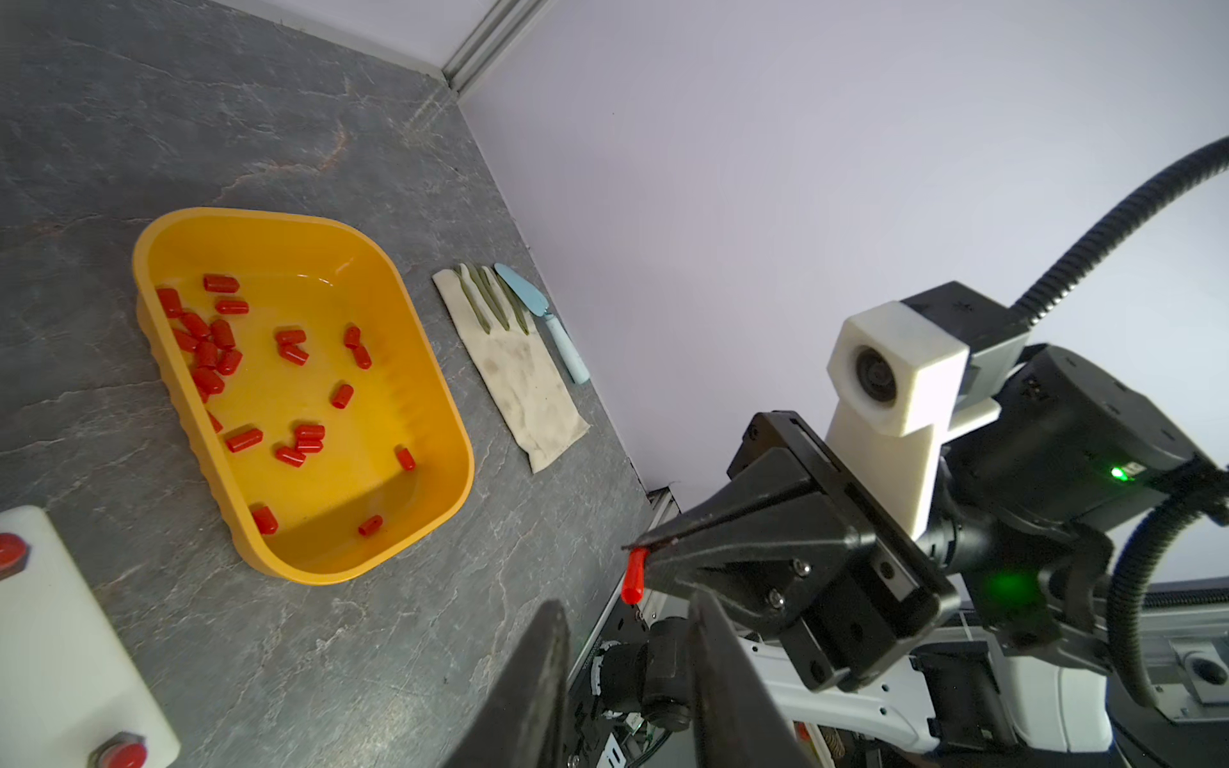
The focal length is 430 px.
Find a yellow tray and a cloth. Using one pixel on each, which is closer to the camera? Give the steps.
Yellow tray: pixel (317, 278), depth ≈ 37.9 cm
Cloth: pixel (509, 353), depth ≈ 54.1 cm
Comparison: 37.9 < 54.1
Answer: yellow tray
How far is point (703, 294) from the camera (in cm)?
63.5
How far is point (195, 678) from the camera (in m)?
0.252
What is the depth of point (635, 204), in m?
0.634
